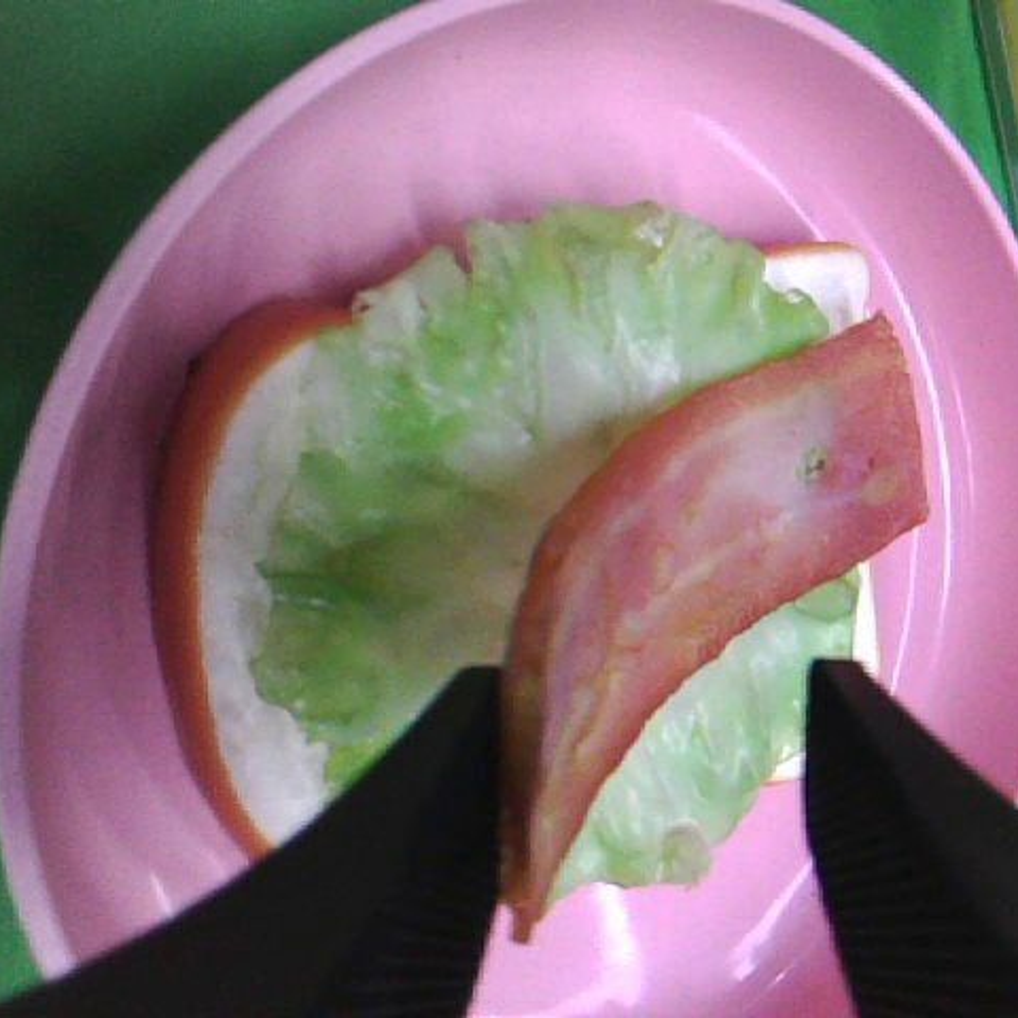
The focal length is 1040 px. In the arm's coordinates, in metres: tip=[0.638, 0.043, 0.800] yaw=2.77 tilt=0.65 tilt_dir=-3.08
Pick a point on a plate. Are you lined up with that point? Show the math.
Plate: at (734, 111)
Spot straight below the gripper: (616, 718)
Error right in the picture ~ 0.058 m
Error up in the picture ~ 0.088 m
Picture right, in the arm's axes = (cos(yaw), sin(yaw)) = (cos(2.77), sin(2.77)) = (-0.932, 0.363)
Picture up, in the arm's axes = (-sin(yaw), cos(yaw)) = (-0.363, -0.932)
Move = error right * picture right + error up * picture up = 0.058 * (-0.932, 0.363) + 0.088 * (-0.363, -0.932) = (-0.086, -0.061) m
Goal = tip + move = (0.638, 0.043) + (-0.086, -0.061) = (0.552, -0.018) m
Distance to move = sqrt((-0.086)**2 + (-0.061)**2) = 0.105 m
Lined up (within 0.02 m)? 0.105 >= 0.02, so no
